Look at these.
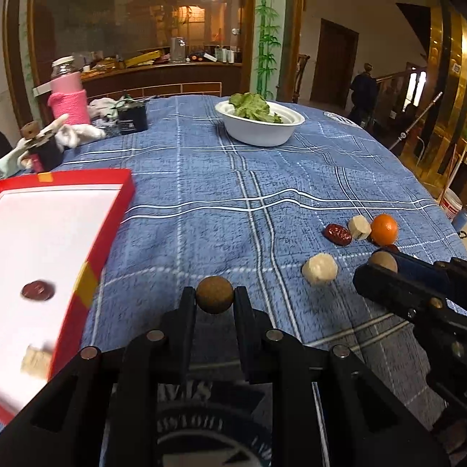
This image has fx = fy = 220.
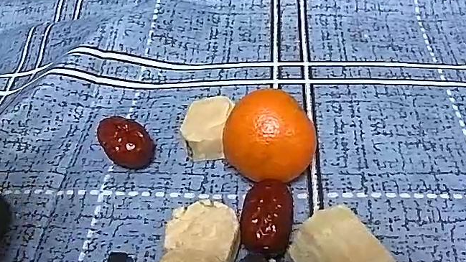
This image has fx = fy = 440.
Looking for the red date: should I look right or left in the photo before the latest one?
right
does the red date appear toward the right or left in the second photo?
left
